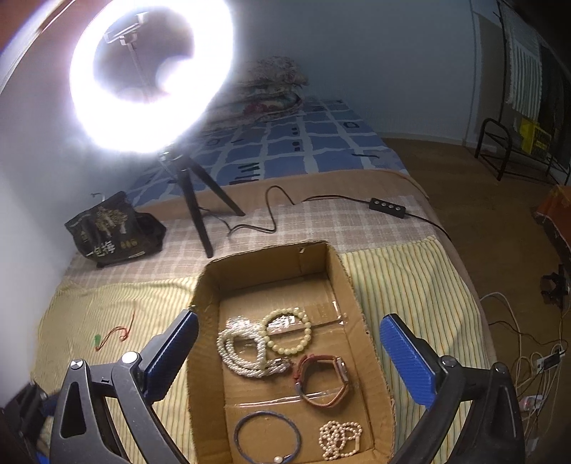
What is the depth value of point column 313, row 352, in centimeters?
I'd say 23.1 centimeters.
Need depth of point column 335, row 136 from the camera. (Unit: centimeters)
About 68.9 centimeters from the camera.
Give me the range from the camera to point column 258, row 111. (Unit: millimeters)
I'd say 881 millimeters.
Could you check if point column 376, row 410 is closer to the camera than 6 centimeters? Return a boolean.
False
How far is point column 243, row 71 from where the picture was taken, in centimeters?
71.4 centimeters, roughly.
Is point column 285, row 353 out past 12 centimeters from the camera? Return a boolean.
True
